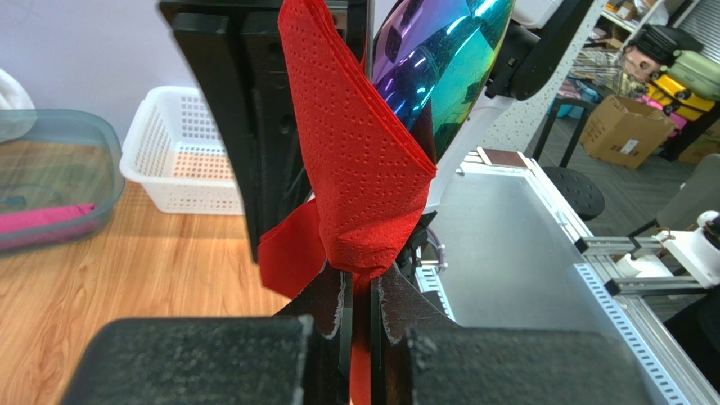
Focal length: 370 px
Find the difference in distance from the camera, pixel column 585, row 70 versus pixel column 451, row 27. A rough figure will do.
340 centimeters farther.
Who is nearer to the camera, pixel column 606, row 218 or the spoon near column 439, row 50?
The spoon near column 439, row 50.
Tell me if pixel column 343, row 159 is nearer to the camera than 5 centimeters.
No
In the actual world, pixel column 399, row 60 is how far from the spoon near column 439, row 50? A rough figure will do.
Around 1 centimeter.
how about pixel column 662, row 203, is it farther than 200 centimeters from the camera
Yes
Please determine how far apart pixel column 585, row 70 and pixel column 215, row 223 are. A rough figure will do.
396 centimeters or so.
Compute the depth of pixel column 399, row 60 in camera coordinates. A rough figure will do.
About 9 centimeters.
